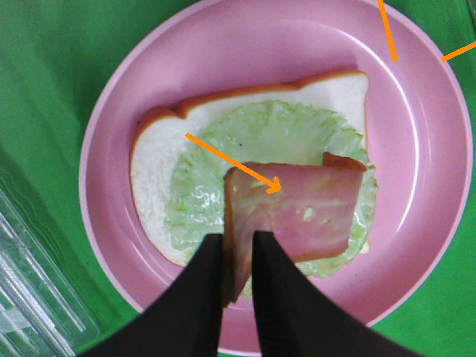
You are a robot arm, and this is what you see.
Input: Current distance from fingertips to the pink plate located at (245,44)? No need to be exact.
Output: 117 millimetres
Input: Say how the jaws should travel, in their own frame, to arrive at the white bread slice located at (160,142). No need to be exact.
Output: 38 millimetres left, 15 millimetres up, 78 millimetres forward
